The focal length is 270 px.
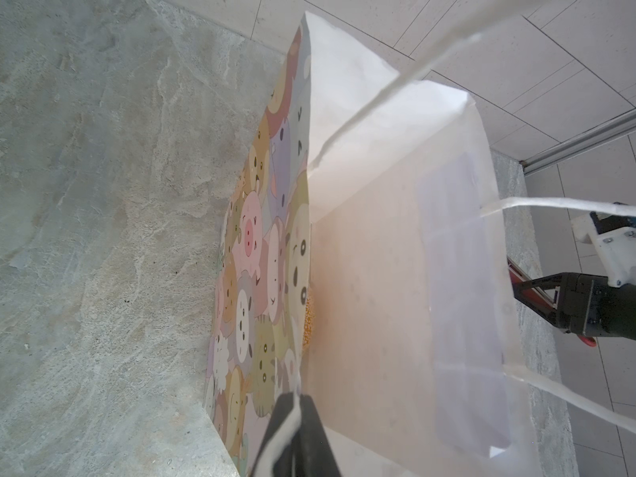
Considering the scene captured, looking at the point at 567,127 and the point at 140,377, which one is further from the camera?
the point at 567,127

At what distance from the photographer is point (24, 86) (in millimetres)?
272

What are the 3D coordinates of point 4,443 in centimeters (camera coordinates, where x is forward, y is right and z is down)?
(20.2, -27.6, 16.8)

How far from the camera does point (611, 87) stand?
0.601m

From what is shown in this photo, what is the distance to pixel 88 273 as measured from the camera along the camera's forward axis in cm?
26.0

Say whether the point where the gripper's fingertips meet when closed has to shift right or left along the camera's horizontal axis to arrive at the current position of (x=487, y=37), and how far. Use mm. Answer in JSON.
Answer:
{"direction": "right", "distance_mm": 308}

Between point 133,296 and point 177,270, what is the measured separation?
5.2 centimetres

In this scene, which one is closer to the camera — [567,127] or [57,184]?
[57,184]

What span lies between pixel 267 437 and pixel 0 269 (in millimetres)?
334

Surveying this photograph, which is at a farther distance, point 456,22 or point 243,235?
point 456,22

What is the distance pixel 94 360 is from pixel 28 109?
0.873ft

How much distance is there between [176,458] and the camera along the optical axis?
260mm

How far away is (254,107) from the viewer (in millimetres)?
414

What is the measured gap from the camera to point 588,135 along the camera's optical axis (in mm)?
723

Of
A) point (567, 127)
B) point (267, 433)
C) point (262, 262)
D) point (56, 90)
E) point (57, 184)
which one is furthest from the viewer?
point (567, 127)

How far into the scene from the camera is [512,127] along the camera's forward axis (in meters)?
0.710

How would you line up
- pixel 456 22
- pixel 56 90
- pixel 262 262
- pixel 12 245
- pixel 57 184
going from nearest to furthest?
pixel 262 262, pixel 12 245, pixel 57 184, pixel 56 90, pixel 456 22

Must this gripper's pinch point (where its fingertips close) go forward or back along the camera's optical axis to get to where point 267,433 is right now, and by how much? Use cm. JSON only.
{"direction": "back", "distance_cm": 2.3}

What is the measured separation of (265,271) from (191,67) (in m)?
0.383

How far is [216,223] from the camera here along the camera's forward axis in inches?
13.40

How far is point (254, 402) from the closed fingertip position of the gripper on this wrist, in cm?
4.4

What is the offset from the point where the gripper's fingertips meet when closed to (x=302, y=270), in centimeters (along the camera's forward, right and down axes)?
(0.1, 0.4, -4.4)

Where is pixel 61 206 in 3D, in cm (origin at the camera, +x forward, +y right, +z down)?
(26.3, -27.6, -3.2)

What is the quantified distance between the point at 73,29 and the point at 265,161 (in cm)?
37.7

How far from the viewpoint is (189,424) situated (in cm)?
27.3

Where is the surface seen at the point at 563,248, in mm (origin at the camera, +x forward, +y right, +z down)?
(737, 617, 25)

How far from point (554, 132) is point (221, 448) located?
92.8 cm
